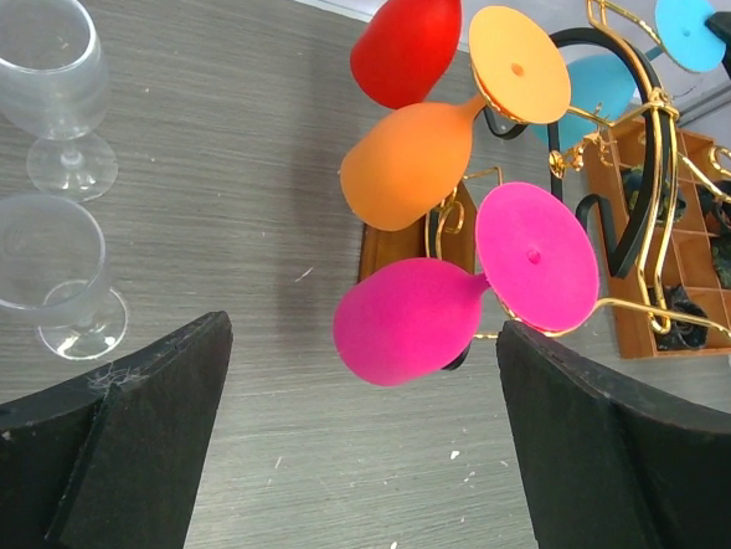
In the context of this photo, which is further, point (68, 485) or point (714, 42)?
point (714, 42)

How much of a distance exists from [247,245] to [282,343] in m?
0.099

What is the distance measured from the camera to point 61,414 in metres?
0.072

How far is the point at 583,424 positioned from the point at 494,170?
569 mm

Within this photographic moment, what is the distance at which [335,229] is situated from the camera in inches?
20.09

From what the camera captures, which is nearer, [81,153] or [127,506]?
[127,506]

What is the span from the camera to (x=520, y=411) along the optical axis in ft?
0.415

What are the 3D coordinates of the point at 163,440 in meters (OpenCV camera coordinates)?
(-0.042, 0.034, 0.101)

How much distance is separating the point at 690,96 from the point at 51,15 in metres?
0.950

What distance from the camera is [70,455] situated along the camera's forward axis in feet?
0.229

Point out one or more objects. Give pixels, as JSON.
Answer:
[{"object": "orange glass", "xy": [406, 164]}, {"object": "red glass", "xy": [406, 44]}]

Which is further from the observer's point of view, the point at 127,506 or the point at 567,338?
the point at 567,338

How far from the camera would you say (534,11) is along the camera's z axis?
630 mm

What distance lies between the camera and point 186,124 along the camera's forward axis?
471mm

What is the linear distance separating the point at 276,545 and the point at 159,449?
37.1cm

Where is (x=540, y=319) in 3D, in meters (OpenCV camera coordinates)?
(0.079, 0.020, 0.219)

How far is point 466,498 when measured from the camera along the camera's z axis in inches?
19.55

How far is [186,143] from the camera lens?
467mm
